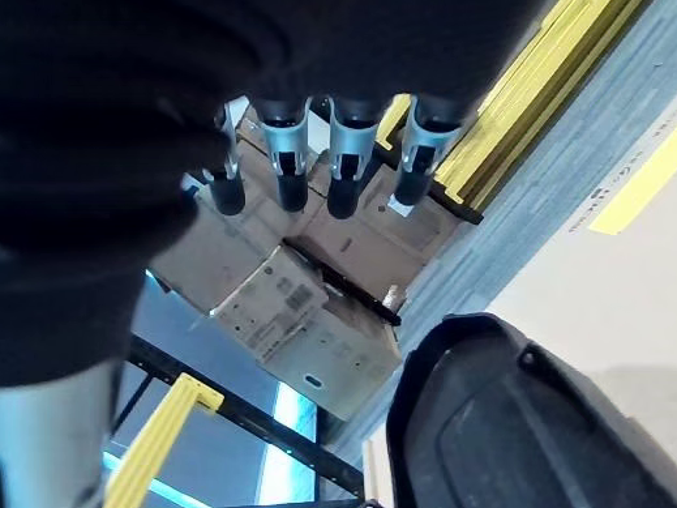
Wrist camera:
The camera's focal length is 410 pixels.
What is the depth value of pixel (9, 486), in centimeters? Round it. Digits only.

9

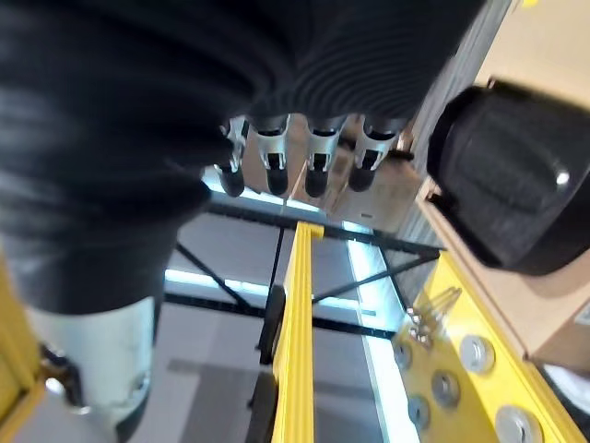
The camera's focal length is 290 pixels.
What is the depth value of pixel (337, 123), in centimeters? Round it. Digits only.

13

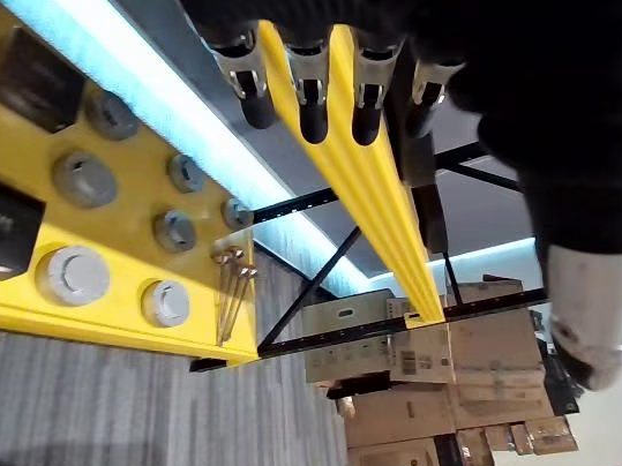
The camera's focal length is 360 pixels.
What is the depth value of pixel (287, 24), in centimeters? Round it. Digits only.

8

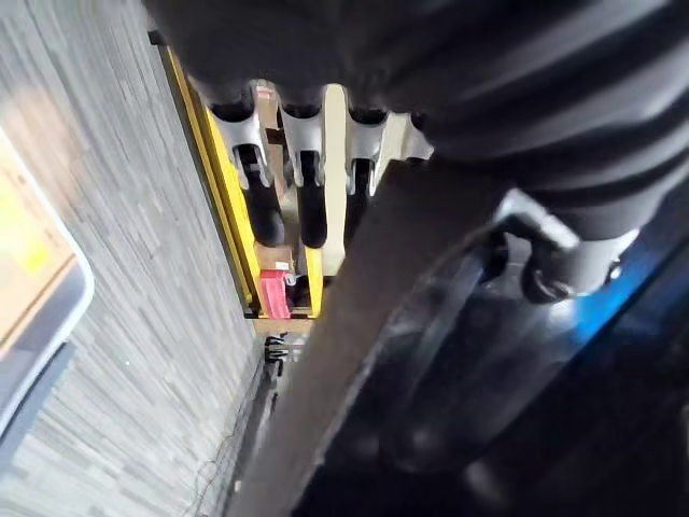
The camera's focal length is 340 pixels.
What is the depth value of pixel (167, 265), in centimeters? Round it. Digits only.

139

